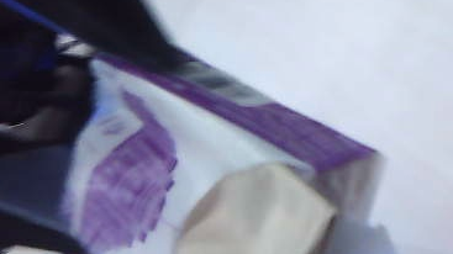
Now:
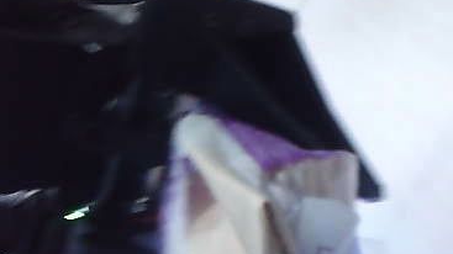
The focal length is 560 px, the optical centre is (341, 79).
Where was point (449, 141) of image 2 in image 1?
[380, 62]
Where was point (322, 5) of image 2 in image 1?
out of view
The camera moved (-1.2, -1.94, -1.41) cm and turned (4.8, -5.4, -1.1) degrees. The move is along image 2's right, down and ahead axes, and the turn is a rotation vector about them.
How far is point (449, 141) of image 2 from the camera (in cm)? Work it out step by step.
In image 1: (380, 62)
Lens distortion: small
Without the rotation = (380, 62) rotated by (-4.8, 5.4, 1.1) degrees = (434, 110)
Disparity in y = 110 - 141 = -31 px
Pixels from centre = 110 - 79 = 31 px
Depth = (focal length × move down - pixels from centre × move ahead) / disparity = (560 × (-1.94) - 31 × (-1.41)) / (-31) = (-1086.4 - (-43.71)) / (-31) = -1042.69 / (-31) = 33.6 cm
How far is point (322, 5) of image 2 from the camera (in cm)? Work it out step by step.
In image 1: out of view, so can't triangulate
Estimated depth ≈ 52.6 cm
